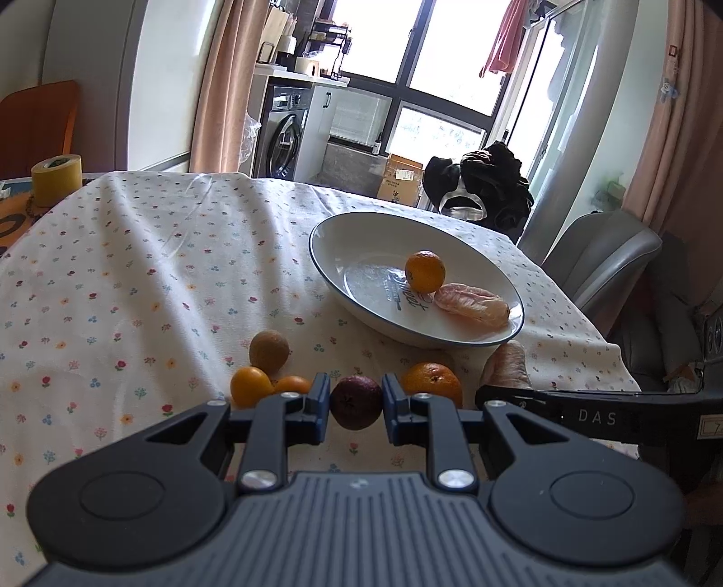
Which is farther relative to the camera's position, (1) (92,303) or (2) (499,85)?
(2) (499,85)

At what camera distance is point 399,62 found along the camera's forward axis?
222.2 centimetres

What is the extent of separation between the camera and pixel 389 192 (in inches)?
96.27

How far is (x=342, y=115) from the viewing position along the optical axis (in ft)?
8.358

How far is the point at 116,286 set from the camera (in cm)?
21.8

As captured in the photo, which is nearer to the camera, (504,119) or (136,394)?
(136,394)

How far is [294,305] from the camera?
25.5cm

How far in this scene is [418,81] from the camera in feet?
7.418

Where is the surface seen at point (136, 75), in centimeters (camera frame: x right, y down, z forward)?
(-57.5, -58.6, 57.6)

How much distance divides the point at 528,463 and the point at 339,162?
2897 mm

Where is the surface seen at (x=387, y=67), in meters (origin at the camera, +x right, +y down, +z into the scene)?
(0.241, -1.926, 2.278)

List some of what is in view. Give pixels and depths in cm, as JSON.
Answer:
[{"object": "passion fruit", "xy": [355, 401], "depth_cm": 12.7}]

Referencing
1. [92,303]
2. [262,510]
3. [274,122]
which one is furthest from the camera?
[274,122]

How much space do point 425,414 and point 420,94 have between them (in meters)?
2.829

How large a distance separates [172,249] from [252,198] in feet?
0.474

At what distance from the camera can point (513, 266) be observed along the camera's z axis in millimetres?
458

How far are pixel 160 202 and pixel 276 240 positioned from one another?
173mm

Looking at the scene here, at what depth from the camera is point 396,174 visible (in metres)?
2.378
